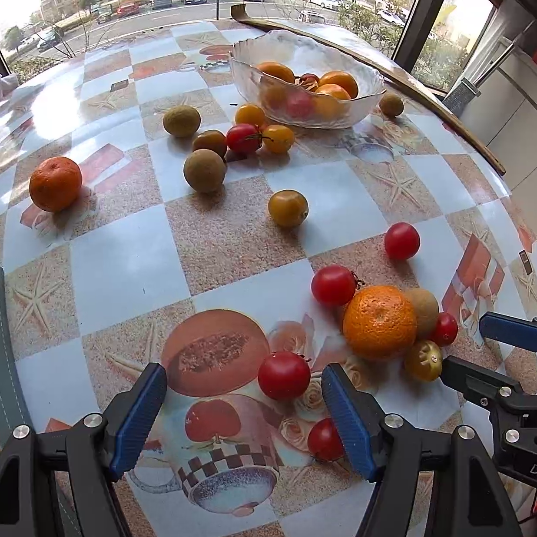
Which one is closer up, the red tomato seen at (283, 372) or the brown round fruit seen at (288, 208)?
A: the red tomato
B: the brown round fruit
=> A
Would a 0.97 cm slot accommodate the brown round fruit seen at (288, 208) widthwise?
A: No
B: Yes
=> A
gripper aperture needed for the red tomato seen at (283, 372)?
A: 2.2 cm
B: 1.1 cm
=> A
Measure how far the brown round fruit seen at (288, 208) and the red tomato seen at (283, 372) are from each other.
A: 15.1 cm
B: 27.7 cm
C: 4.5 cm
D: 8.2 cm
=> D
